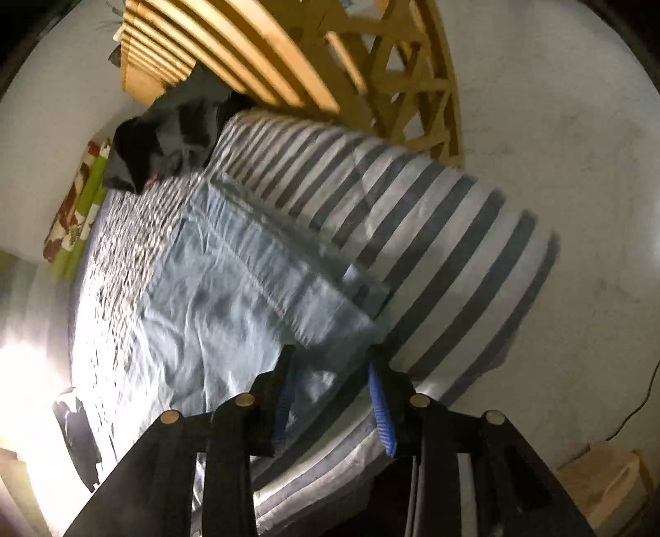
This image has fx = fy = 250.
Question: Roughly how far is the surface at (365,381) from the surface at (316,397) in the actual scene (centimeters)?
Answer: Approximately 2.7 centimeters

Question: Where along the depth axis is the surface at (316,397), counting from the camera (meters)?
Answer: Approximately 0.121 meters

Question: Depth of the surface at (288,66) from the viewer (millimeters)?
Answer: Approximately 168 millimeters

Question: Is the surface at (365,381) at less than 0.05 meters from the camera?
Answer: No

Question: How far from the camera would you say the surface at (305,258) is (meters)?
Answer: Approximately 0.151 meters

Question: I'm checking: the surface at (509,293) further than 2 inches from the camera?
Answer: Yes

